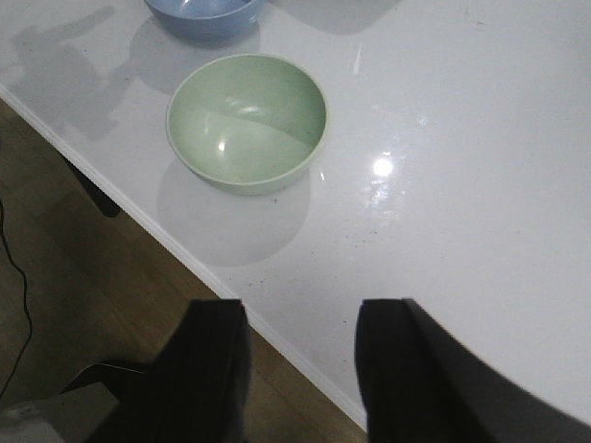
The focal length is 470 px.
[request] What's the depth to the surface at column 57, row 219? Use millimetres.
[reply] 1205
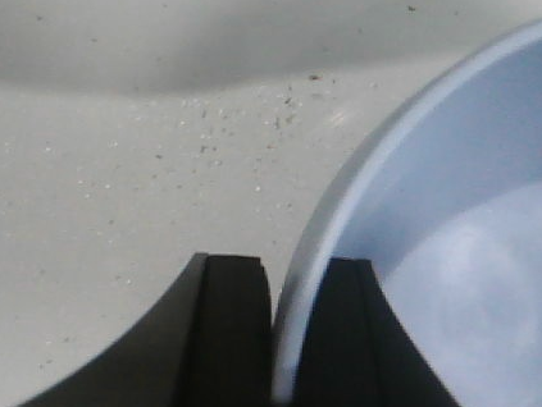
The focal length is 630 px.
[request] What's the depth to the surface at column 67, row 110? Use millimetres.
[reply] 162
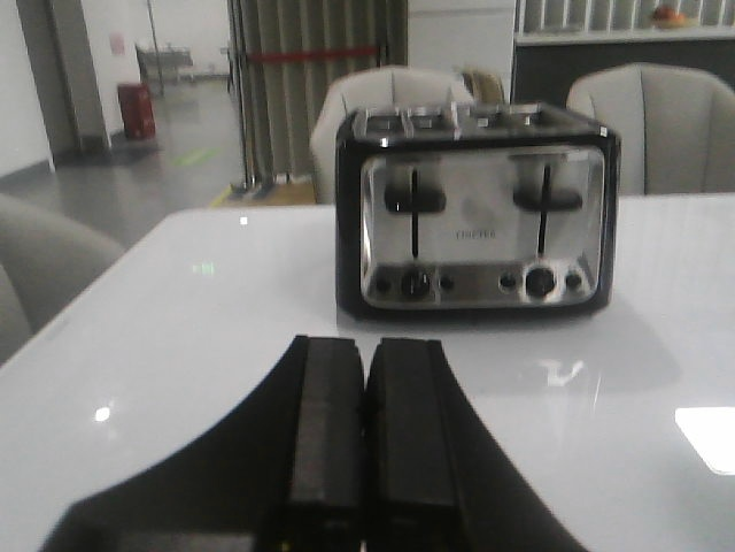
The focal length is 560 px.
[request] What's the depth to the surface at column 348, row 82? Use millimetres.
[reply] 1569
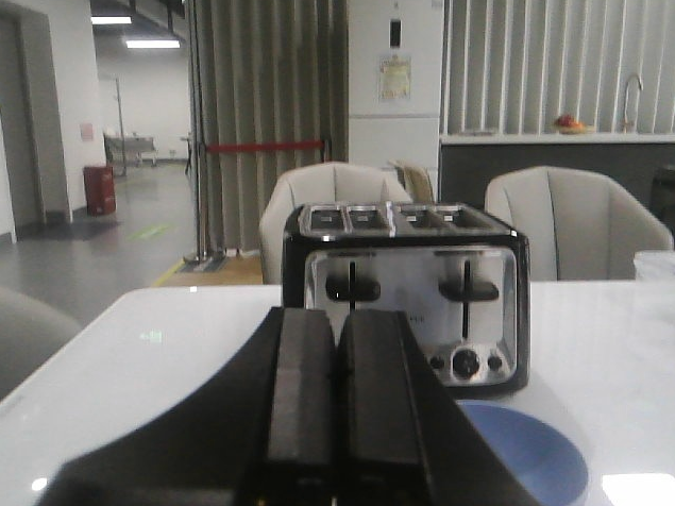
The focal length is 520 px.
[request] What's the depth to the surface at column 455, row 435? Use millimetres.
[reply] 78
